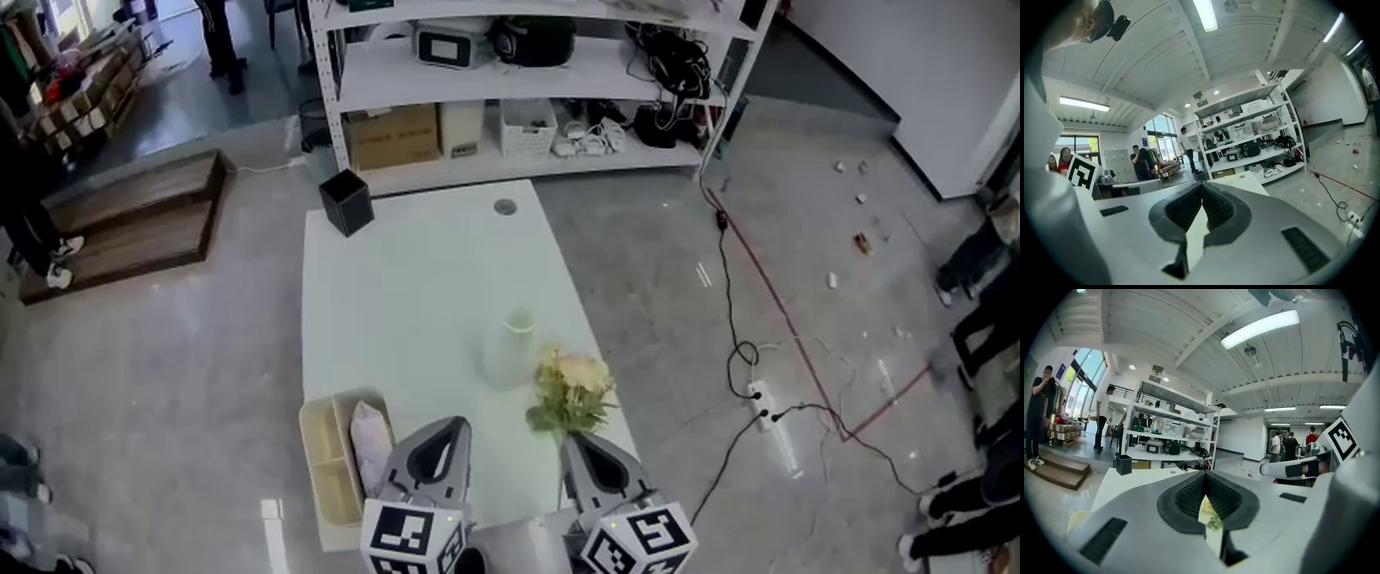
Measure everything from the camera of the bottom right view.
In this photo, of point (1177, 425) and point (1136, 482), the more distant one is point (1177, 425).
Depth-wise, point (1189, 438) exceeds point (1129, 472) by 1.2 meters.
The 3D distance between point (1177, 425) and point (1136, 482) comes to 1.1 meters.
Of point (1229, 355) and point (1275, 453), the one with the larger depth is point (1275, 453).
